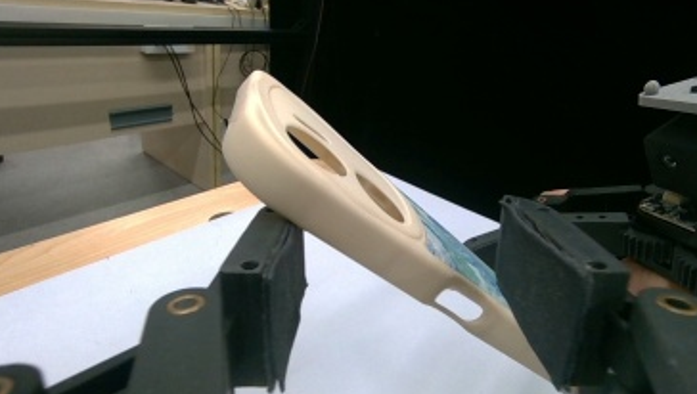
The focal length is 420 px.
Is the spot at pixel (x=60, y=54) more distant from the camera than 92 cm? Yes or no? yes
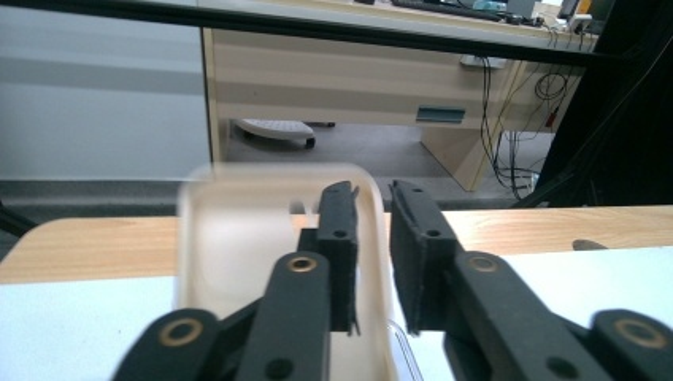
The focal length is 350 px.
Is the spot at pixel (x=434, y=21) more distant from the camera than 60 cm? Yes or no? yes
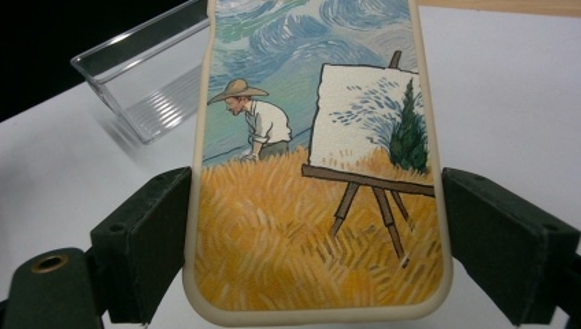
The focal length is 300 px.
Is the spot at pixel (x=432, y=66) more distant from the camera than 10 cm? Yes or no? yes
